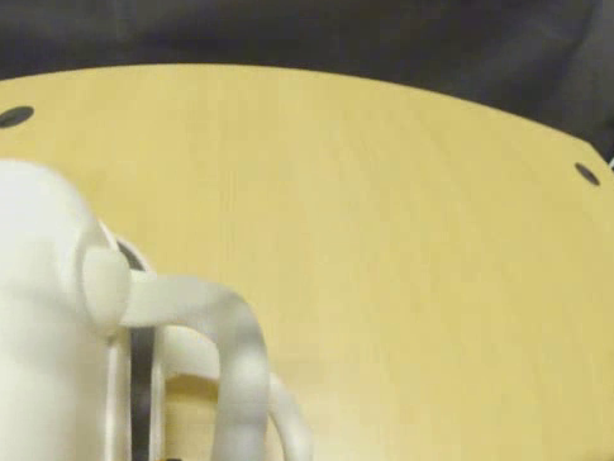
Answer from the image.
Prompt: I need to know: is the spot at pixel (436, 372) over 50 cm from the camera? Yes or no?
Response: No.

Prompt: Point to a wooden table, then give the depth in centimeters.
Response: (426, 293), 37.2 cm

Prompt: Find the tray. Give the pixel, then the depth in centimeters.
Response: Tray not found.

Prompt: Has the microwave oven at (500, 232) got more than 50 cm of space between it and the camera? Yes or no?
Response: Not in this picture.

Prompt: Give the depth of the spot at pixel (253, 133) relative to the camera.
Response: 50.3 cm.

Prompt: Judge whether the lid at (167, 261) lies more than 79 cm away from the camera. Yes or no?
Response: No lid visible.

